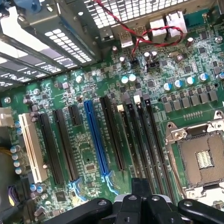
How much distance lies between the processor socket at (205, 158) and point (6, 73), point to point?
Options: 11.0 cm | 23.8 cm
-> 23.8 cm
Depth of the processor socket at (205, 158) from the viewer?
Options: 34.0 cm | 12.4 cm | 7.5 cm | 20.5 cm
-> 20.5 cm
From where this photo was taken, how far away is point (6, 73)?
Options: 48.1 cm | 19.8 cm | 30.9 cm | 74.9 cm
-> 19.8 cm
How far is point (22, 167) to point (155, 81)?
Options: 33.0 cm | 20.0 cm
-> 20.0 cm
dist point (190, 79) to point (181, 111)?
Options: 8.1 cm | 3.7 cm | 1.7 cm | 0.8 cm
-> 3.7 cm
How far off is point (155, 81) from whoever took this picture?
Options: 21.6 cm | 44.3 cm
-> 21.6 cm
Checking: how far is point (22, 167) from my camera right now?
Options: 46.8 cm | 12.5 cm | 24.1 cm
-> 24.1 cm
